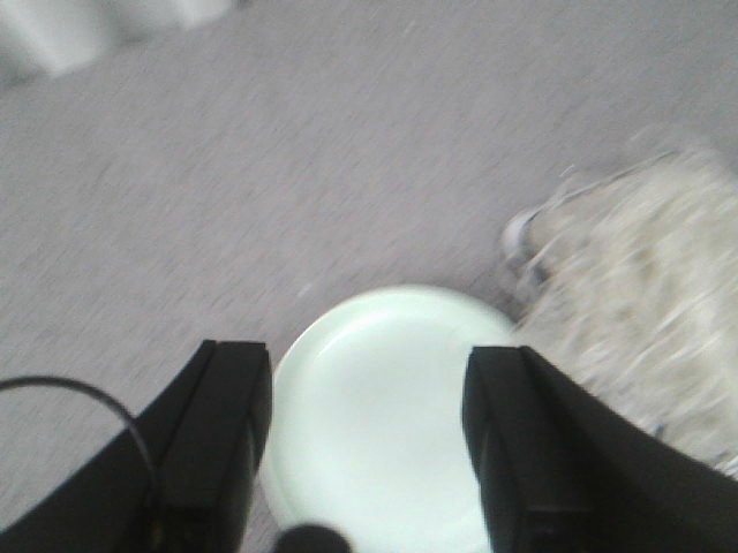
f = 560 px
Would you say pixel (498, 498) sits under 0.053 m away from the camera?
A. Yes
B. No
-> B.
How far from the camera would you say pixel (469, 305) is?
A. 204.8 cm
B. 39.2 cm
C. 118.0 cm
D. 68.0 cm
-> B.
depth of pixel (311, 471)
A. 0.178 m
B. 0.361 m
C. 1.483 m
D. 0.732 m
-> B.
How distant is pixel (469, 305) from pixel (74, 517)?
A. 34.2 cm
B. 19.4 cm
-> A.
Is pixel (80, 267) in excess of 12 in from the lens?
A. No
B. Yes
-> B.
